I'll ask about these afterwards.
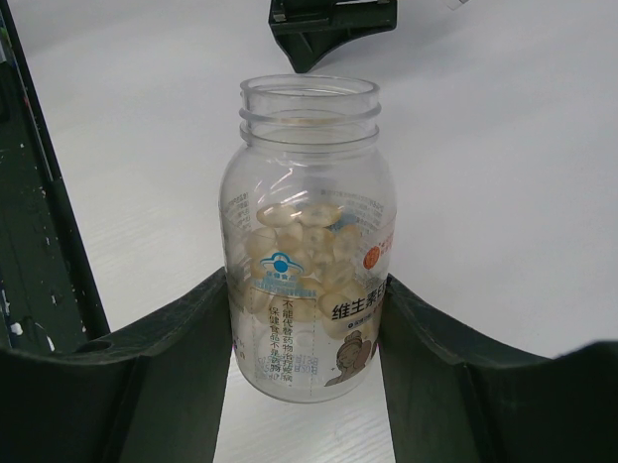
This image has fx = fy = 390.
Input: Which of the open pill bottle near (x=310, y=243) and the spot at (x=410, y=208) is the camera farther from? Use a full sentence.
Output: Of the open pill bottle near (x=310, y=243) and the spot at (x=410, y=208), the one sitting further away is the spot at (x=410, y=208).
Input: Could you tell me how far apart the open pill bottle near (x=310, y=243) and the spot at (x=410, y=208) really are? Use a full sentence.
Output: The open pill bottle near (x=310, y=243) and the spot at (x=410, y=208) sit about 27.2 centimetres from each other.
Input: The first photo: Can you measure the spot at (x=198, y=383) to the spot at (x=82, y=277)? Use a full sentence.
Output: The vector from the spot at (x=198, y=383) to the spot at (x=82, y=277) has a length of 30.4 centimetres.
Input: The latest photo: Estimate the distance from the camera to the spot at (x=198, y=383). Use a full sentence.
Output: The camera sees the spot at (x=198, y=383) at a depth of 9.9 centimetres.
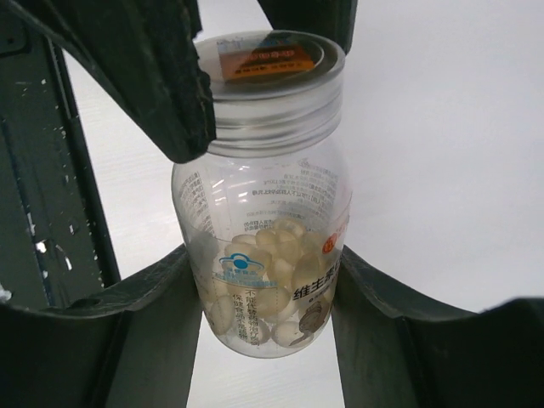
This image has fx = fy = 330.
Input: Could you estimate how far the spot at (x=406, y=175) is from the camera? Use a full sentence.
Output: The camera is separated from the spot at (x=406, y=175) by 37.0 centimetres.
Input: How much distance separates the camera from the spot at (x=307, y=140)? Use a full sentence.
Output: Judging by eye, the spot at (x=307, y=140) is 7.7 centimetres from the camera.
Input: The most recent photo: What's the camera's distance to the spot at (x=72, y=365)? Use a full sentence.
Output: The distance from the camera to the spot at (x=72, y=365) is 5.6 centimetres.
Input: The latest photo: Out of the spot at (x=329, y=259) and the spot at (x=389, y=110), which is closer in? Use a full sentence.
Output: In the comparison between the spot at (x=329, y=259) and the spot at (x=389, y=110), the closer to the camera is the spot at (x=329, y=259).
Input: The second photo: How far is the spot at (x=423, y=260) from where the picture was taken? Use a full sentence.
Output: The distance from the camera to the spot at (x=423, y=260) comes out to 37.3 centimetres.
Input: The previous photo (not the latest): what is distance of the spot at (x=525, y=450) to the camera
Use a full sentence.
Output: Looking through the camera, the spot at (x=525, y=450) is about 4.7 centimetres away.
